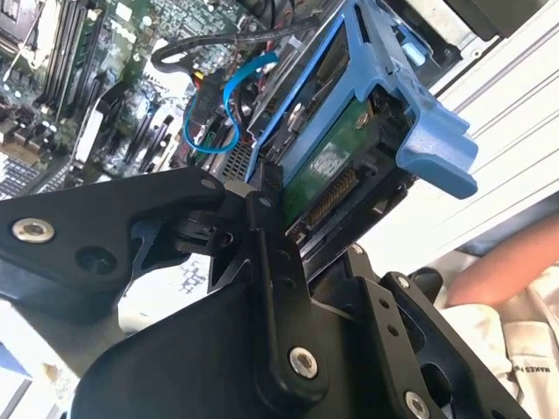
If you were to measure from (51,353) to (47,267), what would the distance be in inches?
0.57

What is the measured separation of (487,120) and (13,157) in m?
0.56

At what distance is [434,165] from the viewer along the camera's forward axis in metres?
0.09

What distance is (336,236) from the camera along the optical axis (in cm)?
11.3

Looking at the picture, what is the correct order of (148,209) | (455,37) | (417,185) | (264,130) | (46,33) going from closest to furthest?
(148,209) → (455,37) → (264,130) → (46,33) → (417,185)

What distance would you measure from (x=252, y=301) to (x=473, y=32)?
180 mm

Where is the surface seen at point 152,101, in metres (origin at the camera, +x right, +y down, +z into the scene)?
(-0.142, -0.121, 0.388)

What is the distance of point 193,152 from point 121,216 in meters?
0.30

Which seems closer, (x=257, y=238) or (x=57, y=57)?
(x=257, y=238)

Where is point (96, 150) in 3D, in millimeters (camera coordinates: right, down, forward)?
(-214, -68, 403)

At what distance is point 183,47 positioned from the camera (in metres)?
0.21

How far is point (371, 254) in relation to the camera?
0.54 m

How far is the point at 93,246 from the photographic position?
0.07 metres

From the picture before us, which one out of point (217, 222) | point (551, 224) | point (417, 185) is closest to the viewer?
point (217, 222)

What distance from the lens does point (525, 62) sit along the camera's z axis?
0.34 meters

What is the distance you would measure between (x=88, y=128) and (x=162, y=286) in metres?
0.18

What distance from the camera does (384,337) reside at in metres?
0.08

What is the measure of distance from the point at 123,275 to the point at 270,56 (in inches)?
9.52

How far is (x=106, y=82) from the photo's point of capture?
37.4 centimetres

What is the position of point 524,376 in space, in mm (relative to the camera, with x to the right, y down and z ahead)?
(357, 244, 504)

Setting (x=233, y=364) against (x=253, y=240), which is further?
(x=253, y=240)

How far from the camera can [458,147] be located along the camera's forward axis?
88 millimetres

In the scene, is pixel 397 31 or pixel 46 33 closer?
pixel 397 31
